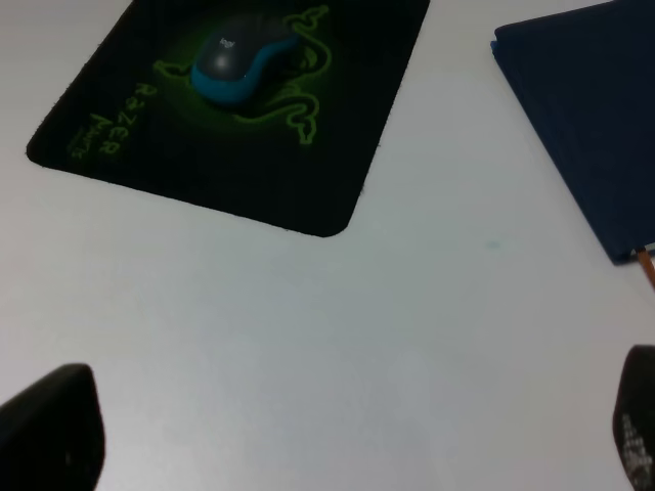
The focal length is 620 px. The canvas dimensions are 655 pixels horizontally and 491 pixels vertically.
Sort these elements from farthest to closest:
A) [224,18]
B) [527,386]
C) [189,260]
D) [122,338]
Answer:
1. [224,18]
2. [189,260]
3. [122,338]
4. [527,386]

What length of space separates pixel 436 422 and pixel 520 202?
0.162 metres

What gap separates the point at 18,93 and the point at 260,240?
243 millimetres

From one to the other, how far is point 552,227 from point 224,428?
0.240 meters

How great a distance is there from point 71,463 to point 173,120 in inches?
16.00

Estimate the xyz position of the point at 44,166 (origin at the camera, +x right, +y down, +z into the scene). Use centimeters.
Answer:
(-20.8, -6.0, 45.1)

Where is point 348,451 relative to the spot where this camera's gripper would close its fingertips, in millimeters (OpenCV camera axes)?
(5, 79, 214)

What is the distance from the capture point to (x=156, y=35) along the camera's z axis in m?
0.517

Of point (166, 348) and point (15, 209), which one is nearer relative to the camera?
point (166, 348)

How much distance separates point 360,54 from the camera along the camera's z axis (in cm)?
49.6

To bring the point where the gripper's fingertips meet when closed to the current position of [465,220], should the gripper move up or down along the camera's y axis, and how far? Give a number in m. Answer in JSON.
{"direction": "up", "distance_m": 0.049}

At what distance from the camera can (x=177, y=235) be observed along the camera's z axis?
16.34 inches

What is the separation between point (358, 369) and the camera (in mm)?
361

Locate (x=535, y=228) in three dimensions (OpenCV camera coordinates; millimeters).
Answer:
(132, -13, 406)

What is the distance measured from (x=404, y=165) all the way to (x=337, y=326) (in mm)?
132

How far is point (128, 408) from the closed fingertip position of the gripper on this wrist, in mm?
43

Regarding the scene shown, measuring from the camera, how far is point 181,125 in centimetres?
46.4

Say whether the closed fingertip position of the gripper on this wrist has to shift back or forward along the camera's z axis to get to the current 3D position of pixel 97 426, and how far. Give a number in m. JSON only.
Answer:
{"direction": "back", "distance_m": 0.025}

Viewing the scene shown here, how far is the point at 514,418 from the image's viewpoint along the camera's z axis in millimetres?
344

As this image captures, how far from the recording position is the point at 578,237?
1.316ft

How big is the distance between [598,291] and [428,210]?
11.6 centimetres

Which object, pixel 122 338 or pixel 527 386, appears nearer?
pixel 527 386

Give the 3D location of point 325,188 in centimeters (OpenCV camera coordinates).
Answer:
(-0.5, -4.2, 42.8)

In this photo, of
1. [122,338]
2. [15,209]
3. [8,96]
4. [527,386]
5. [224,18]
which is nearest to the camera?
[527,386]

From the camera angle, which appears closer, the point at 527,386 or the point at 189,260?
the point at 527,386

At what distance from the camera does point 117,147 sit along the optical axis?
0.455m

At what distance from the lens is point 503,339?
368mm
